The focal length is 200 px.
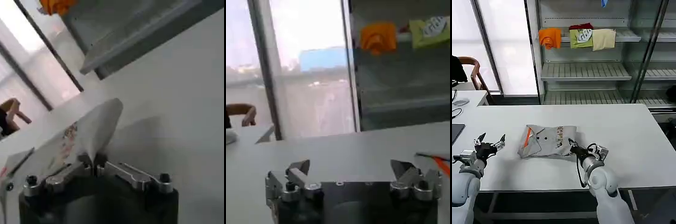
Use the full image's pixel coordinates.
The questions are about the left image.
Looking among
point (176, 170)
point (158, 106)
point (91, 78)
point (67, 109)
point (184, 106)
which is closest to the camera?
point (176, 170)

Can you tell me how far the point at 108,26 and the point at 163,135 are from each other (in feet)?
4.025

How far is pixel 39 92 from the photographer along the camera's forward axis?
1.881 m

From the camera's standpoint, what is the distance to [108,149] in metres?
0.301

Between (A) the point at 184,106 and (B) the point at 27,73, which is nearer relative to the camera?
(A) the point at 184,106

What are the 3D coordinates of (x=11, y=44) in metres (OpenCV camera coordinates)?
(-0.865, -0.582, 1.654)

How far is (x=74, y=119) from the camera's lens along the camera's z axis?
45.7cm

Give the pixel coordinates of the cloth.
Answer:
[94,131]

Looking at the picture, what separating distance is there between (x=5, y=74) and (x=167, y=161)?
6.417 ft

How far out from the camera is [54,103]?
1942 millimetres

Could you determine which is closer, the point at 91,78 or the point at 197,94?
the point at 197,94

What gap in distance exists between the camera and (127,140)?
29.2 cm

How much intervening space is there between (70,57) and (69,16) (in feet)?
1.334

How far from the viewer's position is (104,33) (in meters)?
1.358

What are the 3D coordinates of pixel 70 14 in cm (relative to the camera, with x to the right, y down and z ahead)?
(-26.9, -63.6, 129.7)

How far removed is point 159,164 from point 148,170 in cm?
1.3

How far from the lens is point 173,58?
16.48 inches

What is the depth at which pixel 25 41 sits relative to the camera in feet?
5.361
